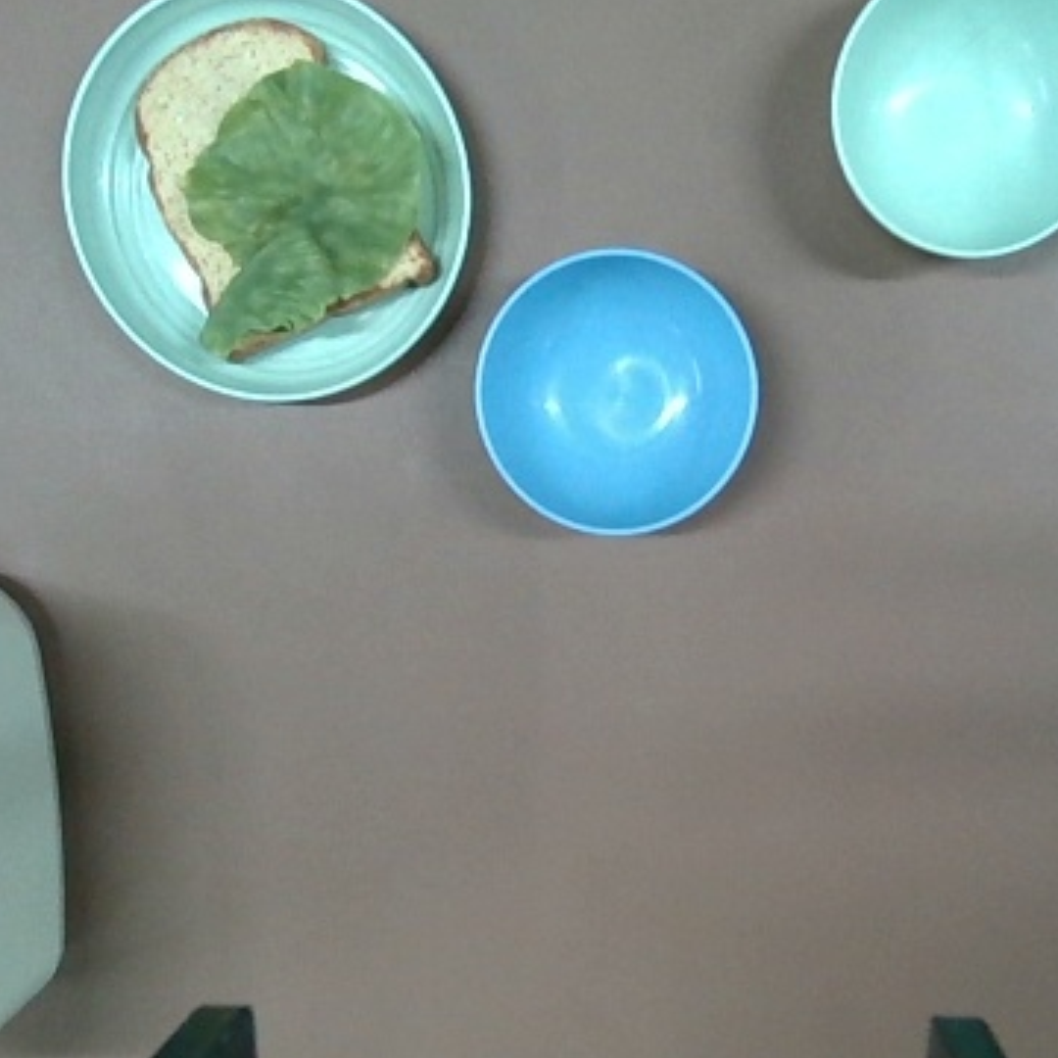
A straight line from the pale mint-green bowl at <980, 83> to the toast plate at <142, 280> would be 43 cm long.
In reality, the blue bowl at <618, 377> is 13 cm wide.
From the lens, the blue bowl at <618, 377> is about 58 cm away.
